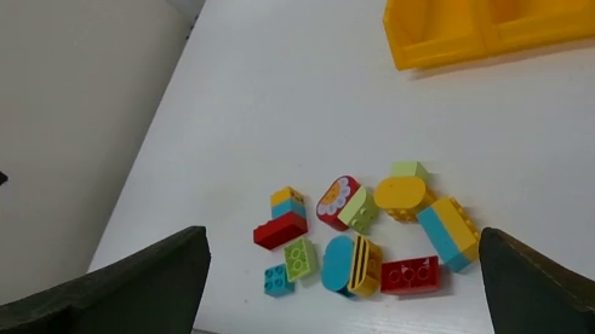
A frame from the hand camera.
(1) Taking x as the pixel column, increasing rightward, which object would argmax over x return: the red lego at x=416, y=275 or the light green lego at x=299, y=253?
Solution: the red lego
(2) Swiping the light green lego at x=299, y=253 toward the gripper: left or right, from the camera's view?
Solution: right
